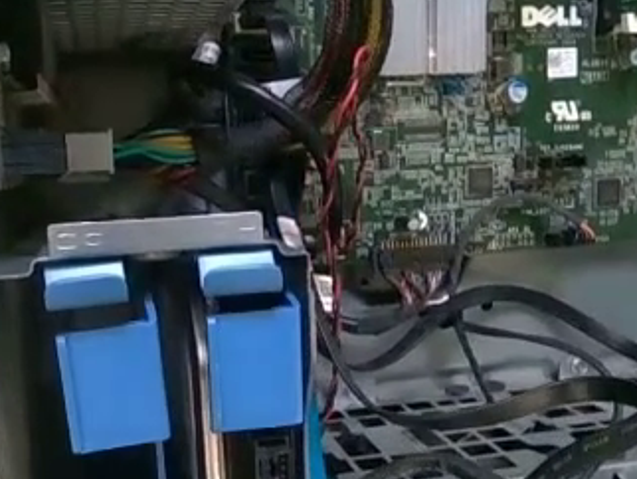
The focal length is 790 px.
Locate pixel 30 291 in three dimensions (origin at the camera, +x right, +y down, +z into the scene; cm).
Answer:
(-6.0, 1.1, 15.8)

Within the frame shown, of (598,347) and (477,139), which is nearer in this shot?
(477,139)

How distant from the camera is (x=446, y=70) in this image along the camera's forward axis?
12.22 inches

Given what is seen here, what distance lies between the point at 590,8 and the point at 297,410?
0.234m

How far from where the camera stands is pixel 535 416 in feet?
0.997

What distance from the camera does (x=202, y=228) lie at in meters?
0.161

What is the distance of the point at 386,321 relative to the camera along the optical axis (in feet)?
1.030

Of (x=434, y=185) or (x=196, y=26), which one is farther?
(x=434, y=185)

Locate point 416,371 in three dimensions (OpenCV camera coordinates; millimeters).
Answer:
(41, 56, 336)

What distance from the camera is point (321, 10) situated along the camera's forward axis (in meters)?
0.299

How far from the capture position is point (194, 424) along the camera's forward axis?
17.4 centimetres

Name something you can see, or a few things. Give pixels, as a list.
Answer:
- black disk wire [477,468]

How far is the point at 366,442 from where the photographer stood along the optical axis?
0.278 meters

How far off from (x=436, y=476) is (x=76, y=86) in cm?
18.3

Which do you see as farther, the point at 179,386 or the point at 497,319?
the point at 497,319

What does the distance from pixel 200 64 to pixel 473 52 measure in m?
0.128

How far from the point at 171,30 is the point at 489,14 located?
139 mm

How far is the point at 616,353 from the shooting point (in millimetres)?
352
